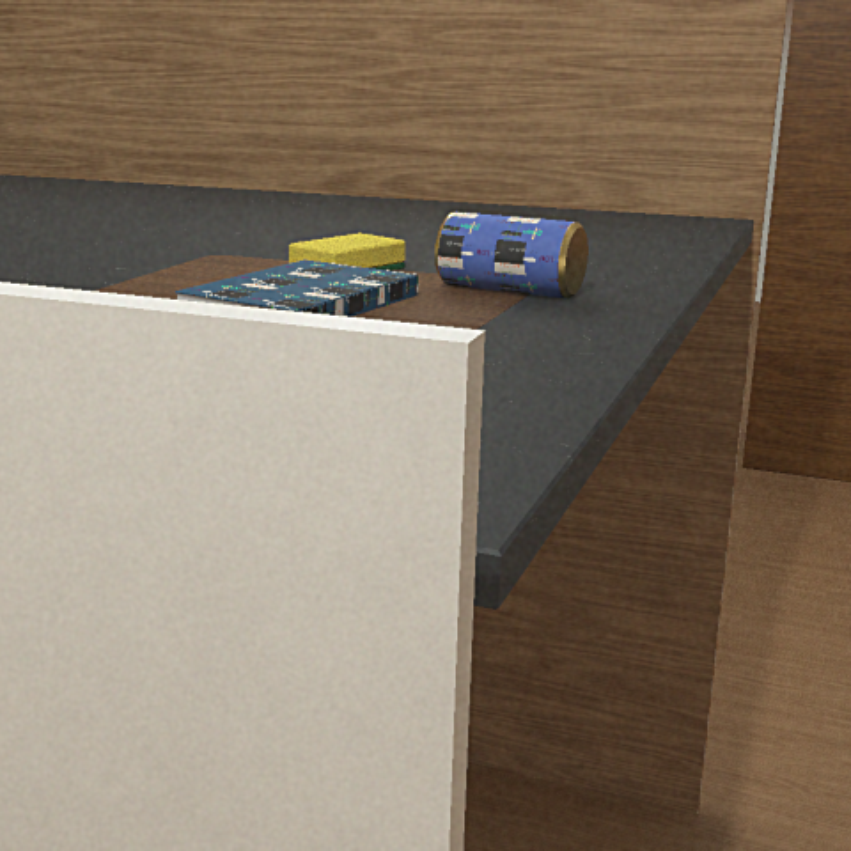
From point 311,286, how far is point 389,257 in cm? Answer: 18
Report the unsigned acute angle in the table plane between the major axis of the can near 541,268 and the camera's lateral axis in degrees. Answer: 26
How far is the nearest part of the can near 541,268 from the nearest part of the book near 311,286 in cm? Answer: 3
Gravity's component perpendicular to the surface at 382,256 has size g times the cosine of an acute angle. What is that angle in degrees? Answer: 90
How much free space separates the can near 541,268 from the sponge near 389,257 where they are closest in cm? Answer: 7
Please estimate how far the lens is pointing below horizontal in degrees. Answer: 18
